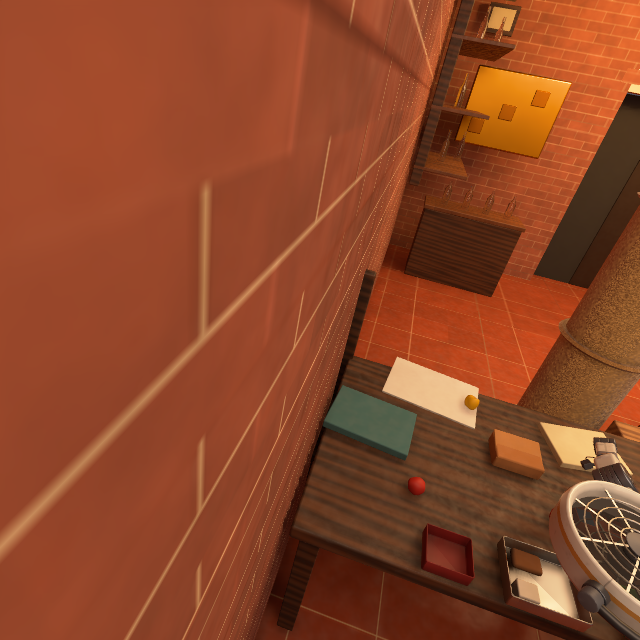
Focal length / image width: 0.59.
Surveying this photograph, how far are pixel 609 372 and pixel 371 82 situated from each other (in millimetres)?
2186

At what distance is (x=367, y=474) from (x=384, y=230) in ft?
5.35

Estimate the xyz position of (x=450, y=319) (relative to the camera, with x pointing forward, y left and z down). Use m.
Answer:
(4.137, -1.383, -0.005)

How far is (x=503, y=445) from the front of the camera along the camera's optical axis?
1543 mm

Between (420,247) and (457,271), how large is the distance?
0.54 metres

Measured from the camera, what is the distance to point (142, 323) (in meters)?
0.17

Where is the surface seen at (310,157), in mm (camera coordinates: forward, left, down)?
(343, 8, -143)

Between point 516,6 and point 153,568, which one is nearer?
point 153,568

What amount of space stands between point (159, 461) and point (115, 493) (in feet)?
0.12

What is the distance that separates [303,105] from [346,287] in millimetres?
770

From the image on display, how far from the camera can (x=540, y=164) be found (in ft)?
15.82

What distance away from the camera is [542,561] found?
1226mm

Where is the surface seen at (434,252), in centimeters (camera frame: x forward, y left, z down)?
(470.8, -138.1, -81.4)

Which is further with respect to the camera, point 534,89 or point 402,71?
point 534,89

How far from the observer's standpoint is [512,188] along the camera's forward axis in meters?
5.03

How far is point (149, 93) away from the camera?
0.13m

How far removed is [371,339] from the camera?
3550 mm

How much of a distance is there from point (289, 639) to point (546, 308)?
4.58 metres

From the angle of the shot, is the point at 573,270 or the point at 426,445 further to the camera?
the point at 573,270

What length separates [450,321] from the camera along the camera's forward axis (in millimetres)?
4100

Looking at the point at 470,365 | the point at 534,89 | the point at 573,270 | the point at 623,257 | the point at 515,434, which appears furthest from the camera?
the point at 573,270

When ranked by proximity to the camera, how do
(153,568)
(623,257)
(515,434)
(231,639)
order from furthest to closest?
(623,257) → (515,434) → (231,639) → (153,568)

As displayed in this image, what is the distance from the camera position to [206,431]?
28.3 cm
